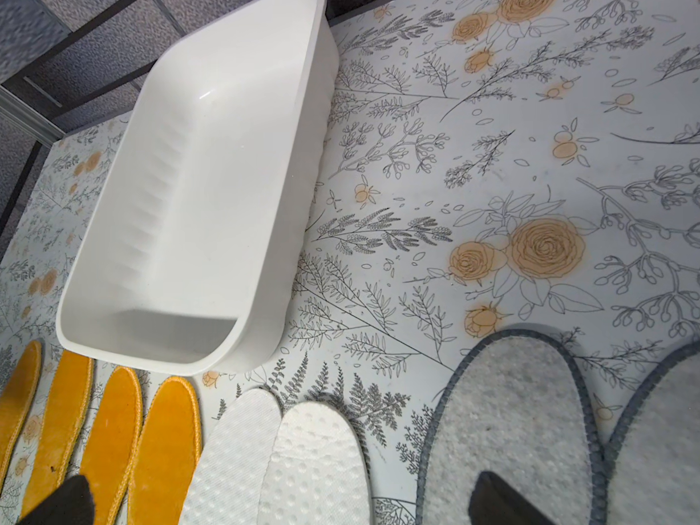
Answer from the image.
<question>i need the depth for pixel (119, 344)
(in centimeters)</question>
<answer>33.3 centimeters.</answer>
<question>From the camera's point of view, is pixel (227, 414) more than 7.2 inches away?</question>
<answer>Yes.</answer>
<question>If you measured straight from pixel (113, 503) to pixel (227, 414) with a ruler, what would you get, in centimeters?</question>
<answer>13.5 centimeters.</answer>
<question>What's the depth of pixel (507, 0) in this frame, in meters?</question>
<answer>0.350 meters.</answer>
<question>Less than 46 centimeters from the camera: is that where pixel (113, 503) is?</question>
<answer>Yes.</answer>
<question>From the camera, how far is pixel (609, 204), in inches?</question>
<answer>10.2 inches.</answer>
